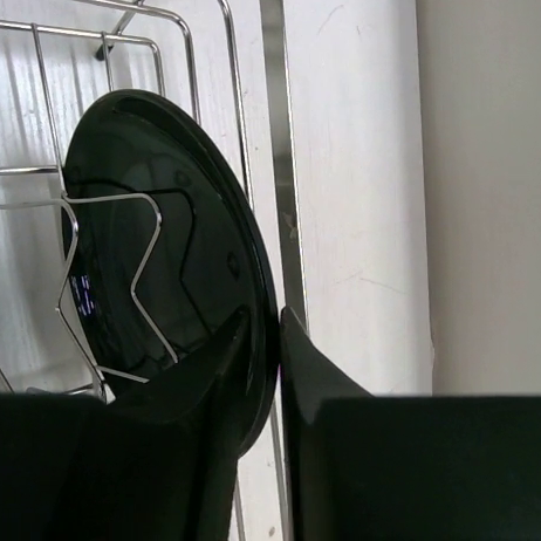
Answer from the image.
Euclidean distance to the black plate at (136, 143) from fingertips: 8.1 cm
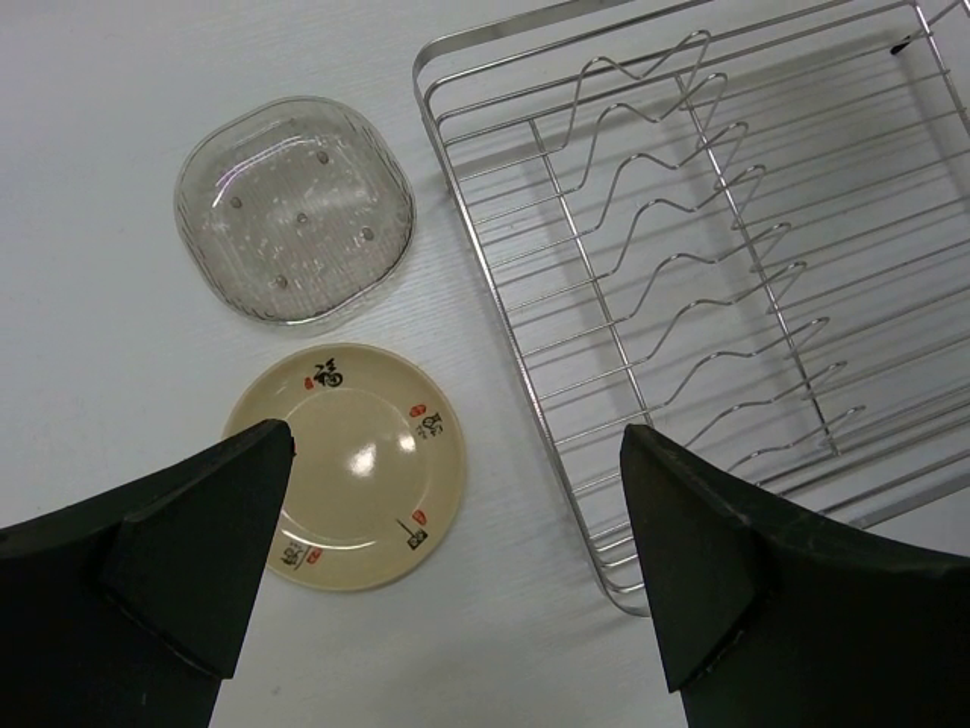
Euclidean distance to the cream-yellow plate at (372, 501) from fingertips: 24.4 cm
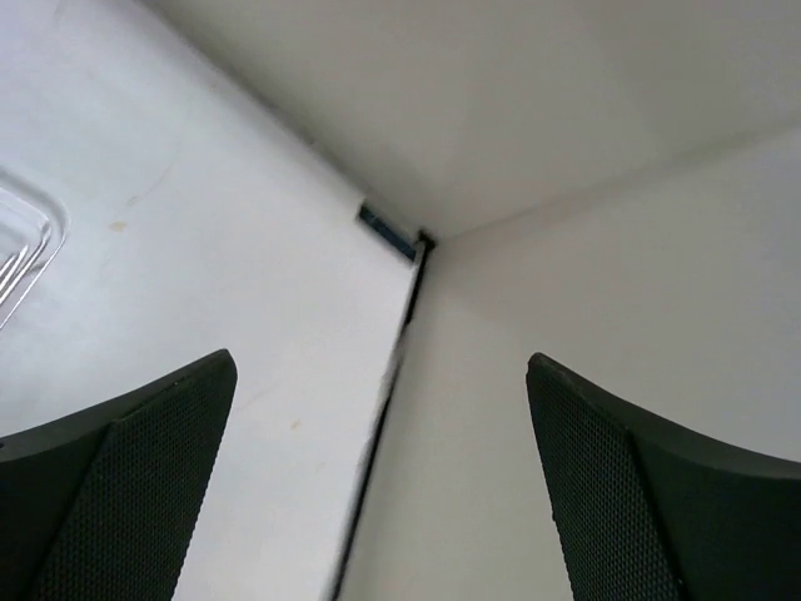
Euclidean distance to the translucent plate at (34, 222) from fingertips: 35.9 cm
